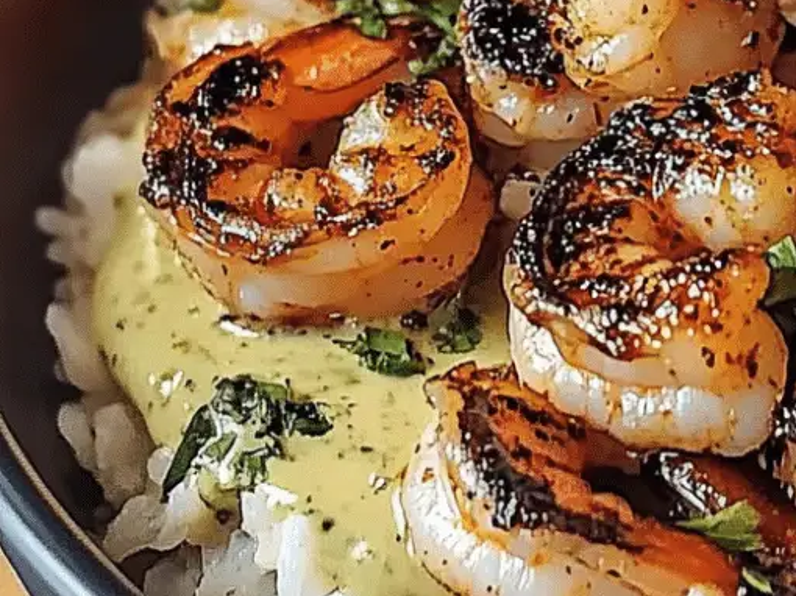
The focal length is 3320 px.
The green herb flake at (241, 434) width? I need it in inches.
0.5 inches
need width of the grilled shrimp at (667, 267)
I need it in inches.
1.7 inches
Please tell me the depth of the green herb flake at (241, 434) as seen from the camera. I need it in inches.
15.2 inches
